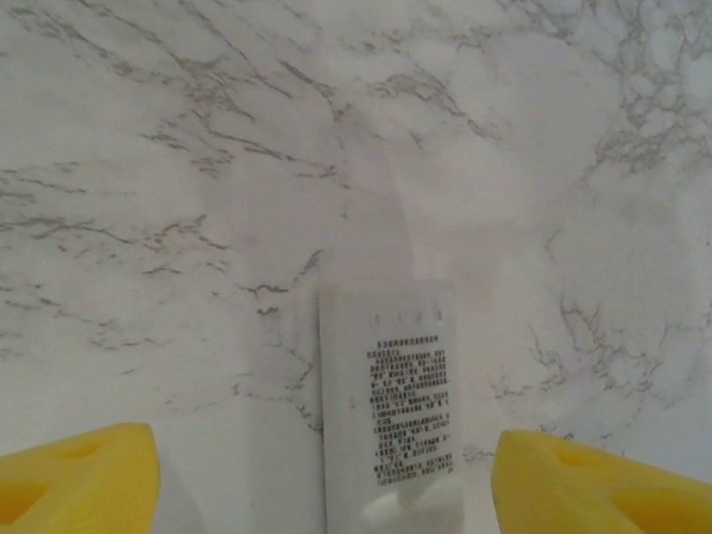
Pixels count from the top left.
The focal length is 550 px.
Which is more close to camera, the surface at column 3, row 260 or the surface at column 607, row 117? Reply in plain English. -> The surface at column 3, row 260, I think.
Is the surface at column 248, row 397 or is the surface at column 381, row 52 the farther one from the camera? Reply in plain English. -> the surface at column 381, row 52
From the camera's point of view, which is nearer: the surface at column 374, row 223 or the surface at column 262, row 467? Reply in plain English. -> The surface at column 262, row 467 is the nearer one.
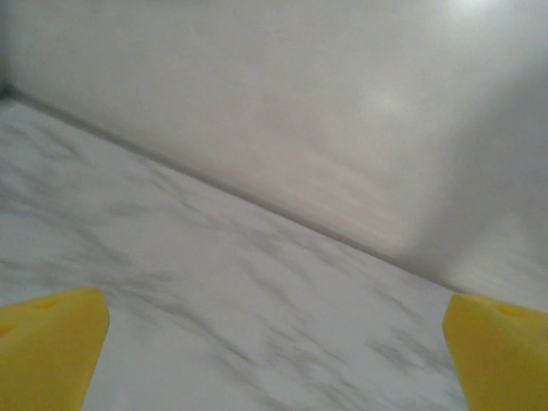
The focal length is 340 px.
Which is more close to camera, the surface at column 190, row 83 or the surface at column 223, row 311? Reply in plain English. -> The surface at column 223, row 311, I think.
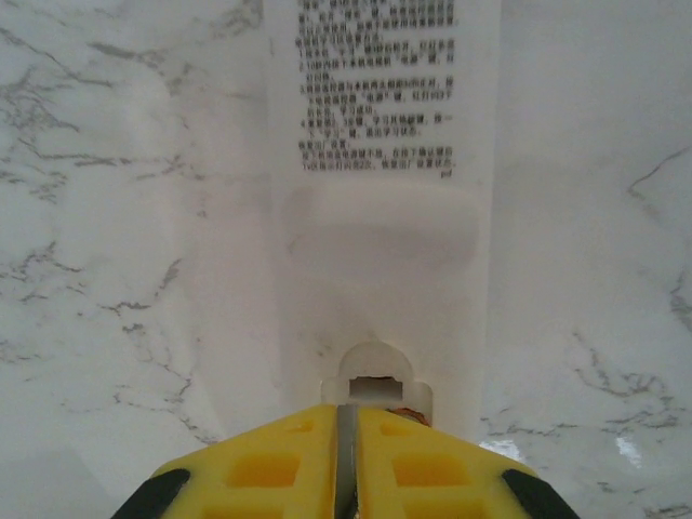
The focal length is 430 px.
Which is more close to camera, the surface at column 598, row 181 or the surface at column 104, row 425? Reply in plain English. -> The surface at column 598, row 181, I think.
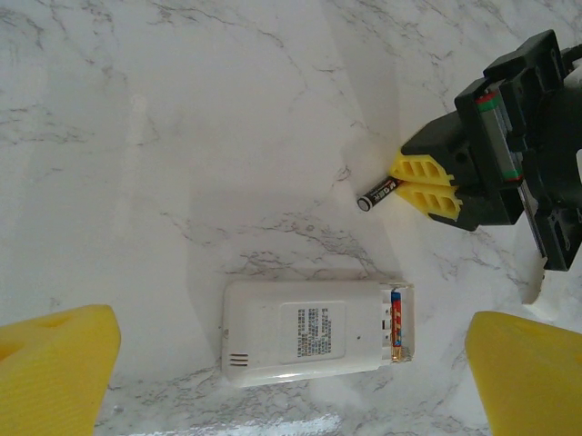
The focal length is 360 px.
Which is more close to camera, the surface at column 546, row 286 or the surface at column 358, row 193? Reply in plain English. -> The surface at column 358, row 193, I think.
